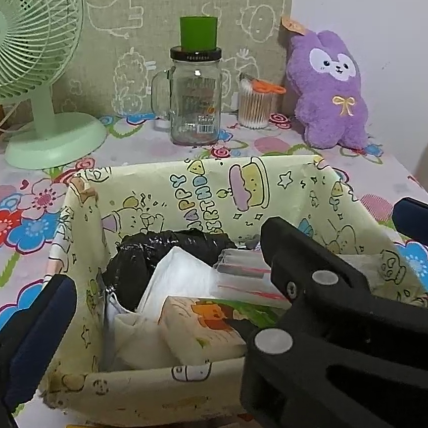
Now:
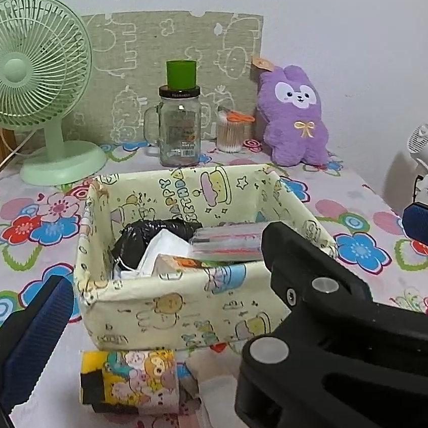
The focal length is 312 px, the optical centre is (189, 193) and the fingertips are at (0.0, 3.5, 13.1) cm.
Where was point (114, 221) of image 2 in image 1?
[108, 230]
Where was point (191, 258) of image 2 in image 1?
[216, 302]
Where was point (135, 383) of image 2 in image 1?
out of view
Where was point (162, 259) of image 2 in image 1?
[175, 309]
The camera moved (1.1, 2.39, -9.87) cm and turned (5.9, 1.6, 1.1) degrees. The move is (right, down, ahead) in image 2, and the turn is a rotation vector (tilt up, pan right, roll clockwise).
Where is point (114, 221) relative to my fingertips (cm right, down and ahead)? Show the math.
In image 1: (108, 230)
Lens distortion: small
Without the rotation = (108, 230) rotated by (-5.9, -1.6, -1.1) degrees = (98, 265)
Parallax in y = 265 − 221 = 44 px
Pixels from centre = 265 − 193 = 72 px
Depth = (focal length × move down − pixels from centre × move ahead) ÷ parallax = (312 × 2.39 − 72 × (-9.87)) ÷ 44 = (745.68 − (-710.64)) ÷ 44 = 1456.32 ÷ 44 = 33.1 cm
Right of the camera ≈ -8.1 cm
Down from the camera ≈ 3.1 cm
Offset = (right, down, depth) − fingertips = (-8.1, 3.1, 33.1) − (0.0, 3.5, 13.1) = (-8.1, -0.4, 20.0) cm
Between the fingers? no
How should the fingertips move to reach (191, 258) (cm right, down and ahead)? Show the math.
In image 1: (216, 302)
Lens distortion: small
Without the rotation = (216, 302) rotated by (-5.9, -1.6, -1.1) degrees = (211, 339)
Parallax in y = 339 − 258 = 81 px
Pixels from centre = 339 − 193 = 146 px
Depth = (focal length × move down − pixels from centre × move ahead) ÷ parallax = (312 × 2.39 − 146 × (-9.87)) ÷ 81 = (745.68 − (-1441.02)) ÷ 81 = 2186.7 ÷ 81 = 27.0 cm
Right of the camera ≈ 0.2 cm
Down from the camera ≈ 5.8 cm
Offset = (right, down, depth) − fingertips = (0.2, 5.8, 27.0) − (0.0, 3.5, 13.1) = (0.2, 2.3, 13.9) cm
Between the fingers? no
